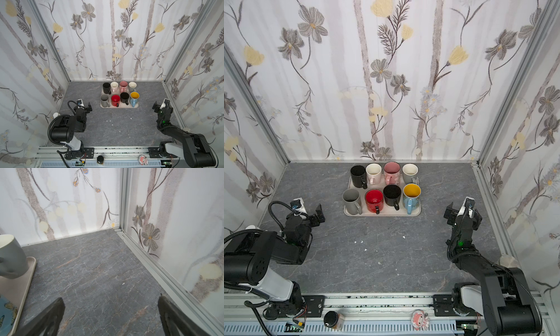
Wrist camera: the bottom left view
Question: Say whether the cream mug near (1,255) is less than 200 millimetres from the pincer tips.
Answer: no

